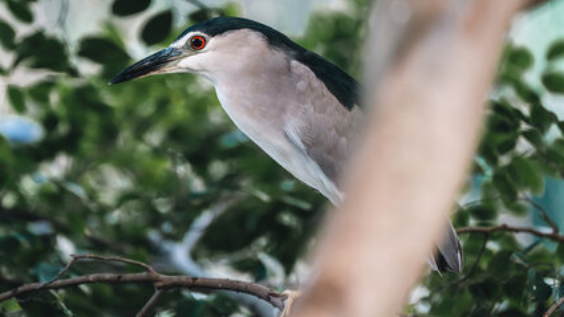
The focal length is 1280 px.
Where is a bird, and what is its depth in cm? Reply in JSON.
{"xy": [282, 102], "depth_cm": 151.3}
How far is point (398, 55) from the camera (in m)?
0.877
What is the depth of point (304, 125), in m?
1.502
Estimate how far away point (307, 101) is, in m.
1.514
